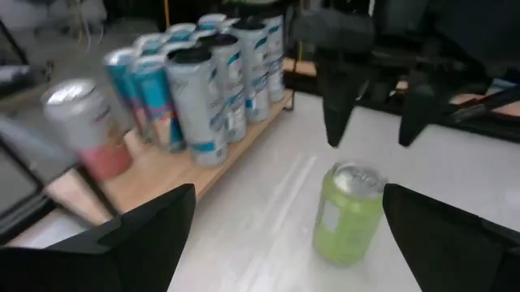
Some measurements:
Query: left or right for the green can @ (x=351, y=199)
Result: right
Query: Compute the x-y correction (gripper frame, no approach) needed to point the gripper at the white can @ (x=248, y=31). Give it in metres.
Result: 0.031 m to the left, 0.084 m up
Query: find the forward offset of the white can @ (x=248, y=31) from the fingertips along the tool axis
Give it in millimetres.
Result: 295 mm
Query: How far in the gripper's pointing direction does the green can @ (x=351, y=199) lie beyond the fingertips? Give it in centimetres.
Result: 11.3 cm
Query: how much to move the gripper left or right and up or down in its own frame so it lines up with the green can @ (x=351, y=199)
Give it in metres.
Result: 0.071 m to the right, 0.070 m down
